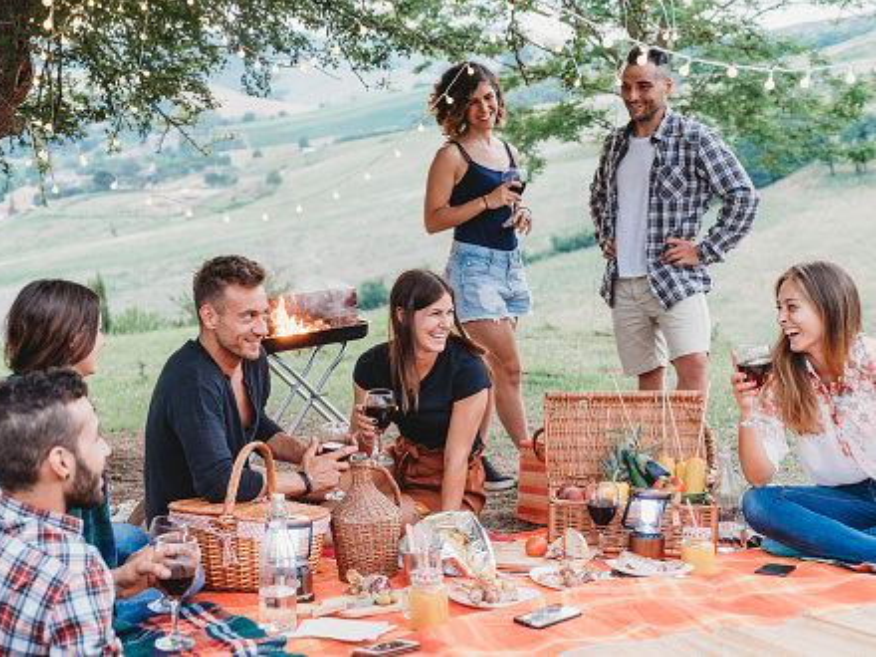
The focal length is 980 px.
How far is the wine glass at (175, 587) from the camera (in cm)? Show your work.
Edge pixels: (175, 531), (176, 651)
Physical span ≈ 26.3 cm
Span in the image = sqrt((176 - 175)^2 + (651 - 531)^2) = 120 px
Distance = focal length * physical span / span in the image = 980 * 26.3 / 120 = 214.8 cm
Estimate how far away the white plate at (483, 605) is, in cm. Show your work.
Edge pixels: (447, 595), (540, 595)
Physical span ≈ 25.8 cm
Span in the image = 540 - 447 = 93 px
Distance = focal length * physical span / span in the image = 980 * 25.8 / 93 = 271.9 cm
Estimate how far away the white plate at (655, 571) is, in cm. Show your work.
Edge pixels: (611, 569), (692, 569)
Physical span ≈ 24.2 cm
Span in the image = 692 - 611 = 81 px
Distance = focal length * physical span / span in the image = 980 * 24.2 / 81 = 292.8 cm
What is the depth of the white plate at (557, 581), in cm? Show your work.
Edge pixels: (528, 572), (609, 576)
Physical span ≈ 23.7 cm
Span in the image = sqrt((609 - 528)^2 + (576 - 572)^2) = 81 px
Distance = focal length * physical span / span in the image = 980 * 23.7 / 81 = 286.7 cm
